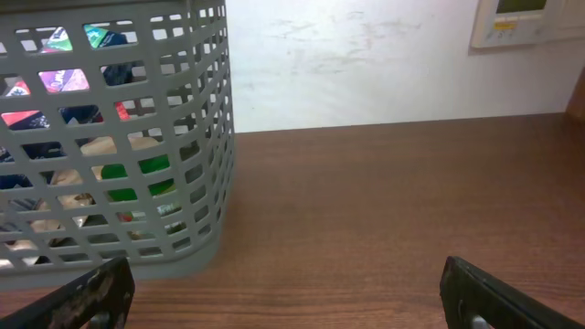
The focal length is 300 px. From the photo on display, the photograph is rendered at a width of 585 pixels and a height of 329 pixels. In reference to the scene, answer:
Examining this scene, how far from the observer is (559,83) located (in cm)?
57.6

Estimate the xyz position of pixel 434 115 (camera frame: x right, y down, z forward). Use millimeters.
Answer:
(300, -99, 612)

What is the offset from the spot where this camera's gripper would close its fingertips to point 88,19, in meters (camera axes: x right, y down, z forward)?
(-0.112, -0.115, 0.069)

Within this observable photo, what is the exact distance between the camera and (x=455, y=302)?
3.17 inches

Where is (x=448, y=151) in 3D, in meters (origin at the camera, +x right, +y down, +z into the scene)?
(0.268, -0.021, 0.500)

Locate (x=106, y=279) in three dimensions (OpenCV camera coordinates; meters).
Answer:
(-0.047, 0.030, 0.076)

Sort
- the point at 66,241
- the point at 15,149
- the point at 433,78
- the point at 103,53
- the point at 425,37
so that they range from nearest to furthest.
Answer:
the point at 103,53 → the point at 15,149 → the point at 66,241 → the point at 425,37 → the point at 433,78

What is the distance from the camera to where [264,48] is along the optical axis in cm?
54.9

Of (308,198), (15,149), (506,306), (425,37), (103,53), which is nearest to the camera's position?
(506,306)

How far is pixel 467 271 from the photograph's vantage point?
77 mm

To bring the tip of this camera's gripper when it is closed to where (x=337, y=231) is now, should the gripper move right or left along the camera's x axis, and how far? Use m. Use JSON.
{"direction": "right", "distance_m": 0.057}

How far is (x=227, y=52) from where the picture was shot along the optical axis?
0.36m

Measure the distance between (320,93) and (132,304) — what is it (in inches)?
21.55

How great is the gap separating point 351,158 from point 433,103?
0.790 ft

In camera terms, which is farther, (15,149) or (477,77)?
(477,77)

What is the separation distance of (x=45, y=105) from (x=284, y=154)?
37.3cm

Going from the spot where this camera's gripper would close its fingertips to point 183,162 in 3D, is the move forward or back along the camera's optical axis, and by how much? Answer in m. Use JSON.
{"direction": "forward", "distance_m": 0.145}

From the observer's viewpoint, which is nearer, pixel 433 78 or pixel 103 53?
pixel 103 53

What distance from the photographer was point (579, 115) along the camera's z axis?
0.58 metres

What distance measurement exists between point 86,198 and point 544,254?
1.445 feet

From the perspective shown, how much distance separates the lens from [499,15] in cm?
50.9

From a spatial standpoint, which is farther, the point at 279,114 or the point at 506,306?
the point at 279,114

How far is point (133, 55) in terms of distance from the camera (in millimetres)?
181

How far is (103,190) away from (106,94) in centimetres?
8.2

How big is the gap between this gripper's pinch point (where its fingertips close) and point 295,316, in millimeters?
196

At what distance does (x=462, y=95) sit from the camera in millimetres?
590

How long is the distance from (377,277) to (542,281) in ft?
0.49
